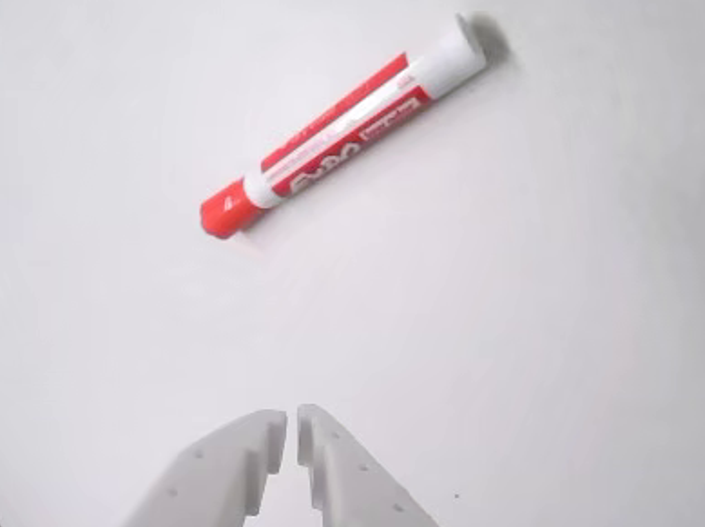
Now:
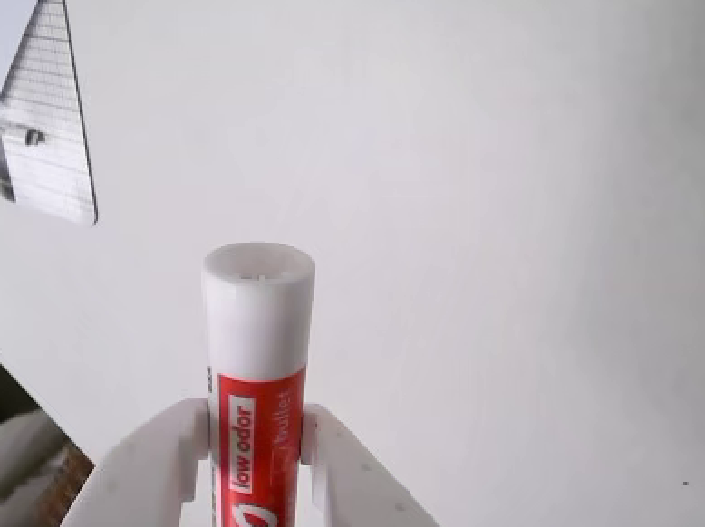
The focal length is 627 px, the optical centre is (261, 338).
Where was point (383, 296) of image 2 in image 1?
[250, 282]
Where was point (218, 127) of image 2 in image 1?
[129, 77]
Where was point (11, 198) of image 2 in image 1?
out of view
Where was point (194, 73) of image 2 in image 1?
[118, 16]
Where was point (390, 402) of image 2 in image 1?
[234, 386]
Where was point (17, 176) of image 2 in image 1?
out of view
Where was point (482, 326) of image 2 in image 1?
[331, 330]
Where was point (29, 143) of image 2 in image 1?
out of view
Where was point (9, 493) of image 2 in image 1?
out of view
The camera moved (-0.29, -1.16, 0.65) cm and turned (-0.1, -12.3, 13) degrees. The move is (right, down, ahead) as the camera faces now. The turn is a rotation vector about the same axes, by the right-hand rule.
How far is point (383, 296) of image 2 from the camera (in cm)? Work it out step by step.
In image 1: (250, 282)
Lens distortion: small
With the camera's turn undone = (250, 282) rotated by (0.1, 12.3, -13) degrees = (372, 268)
Disparity in y = 268 - 296 = -28 px
Pixels from centre = 268 - 338 = -70 px
Depth = (focal length × move down - pixels from centre × move ahead) / disparity = (627 × (-1.16) - (-70) × 0.65) / (-28) = (-727.32 - (-45.5)) / (-28) = -681.82 / (-28) = 24.4 cm
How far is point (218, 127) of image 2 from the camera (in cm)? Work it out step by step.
In image 1: (129, 77)
Lens distortion: small
With the camera's turn undone = (129, 77) rotated by (0.1, 12.3, -13) degrees = (211, 104)
Disparity in y = 104 - 127 = -23 px
Pixels from centre = 104 - 338 = -234 px
Depth = (focal length × move down - pixels from centre × move ahead) / disparity = (627 × (-1.16) - (-234) × 0.65) / (-23) = (-727.32 - (-152.1)) / (-23) = -575.22 / (-23) = 25.0 cm
